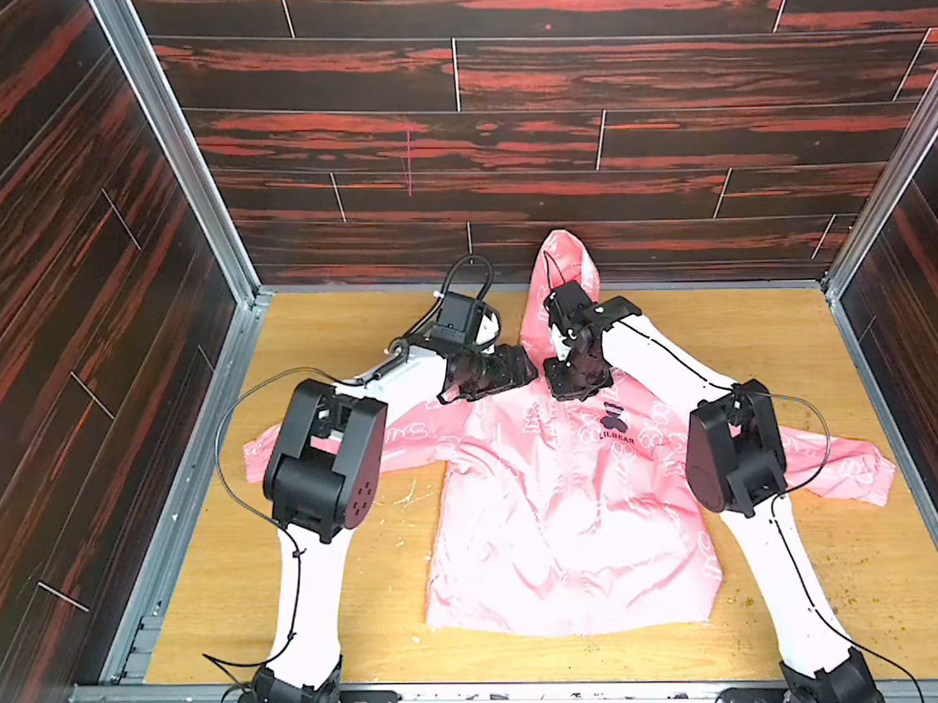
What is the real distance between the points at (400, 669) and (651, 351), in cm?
52.5
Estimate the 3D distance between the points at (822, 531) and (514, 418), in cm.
49.7
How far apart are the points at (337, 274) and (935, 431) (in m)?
1.103
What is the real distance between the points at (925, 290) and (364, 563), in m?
0.973
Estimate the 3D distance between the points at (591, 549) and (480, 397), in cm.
27.6
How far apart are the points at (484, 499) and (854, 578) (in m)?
0.540
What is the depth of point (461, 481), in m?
0.945
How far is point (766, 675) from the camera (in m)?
0.797
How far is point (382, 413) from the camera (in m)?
0.584
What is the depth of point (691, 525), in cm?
88.1
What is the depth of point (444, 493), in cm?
93.4
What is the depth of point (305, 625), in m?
0.619
